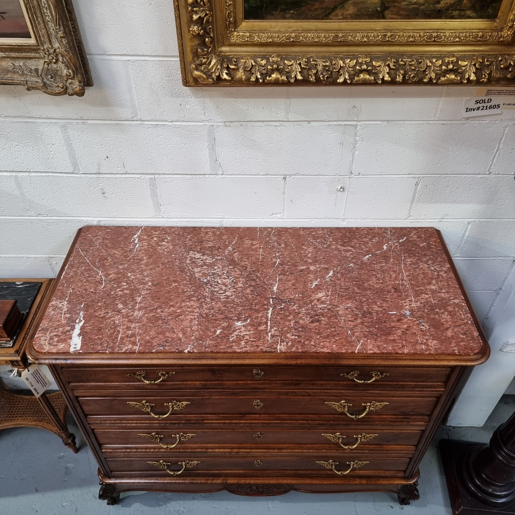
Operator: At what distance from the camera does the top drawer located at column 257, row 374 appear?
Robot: About 1.65 metres.
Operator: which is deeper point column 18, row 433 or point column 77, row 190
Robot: Point column 18, row 433.
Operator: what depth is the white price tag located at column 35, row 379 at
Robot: About 1.92 metres.
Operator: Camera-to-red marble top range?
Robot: About 1.72 metres.
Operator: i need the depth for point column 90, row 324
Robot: About 1.64 metres.
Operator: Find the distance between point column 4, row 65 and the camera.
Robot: About 1.60 metres.
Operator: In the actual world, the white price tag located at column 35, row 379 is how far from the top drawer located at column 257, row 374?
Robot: About 0.72 metres.
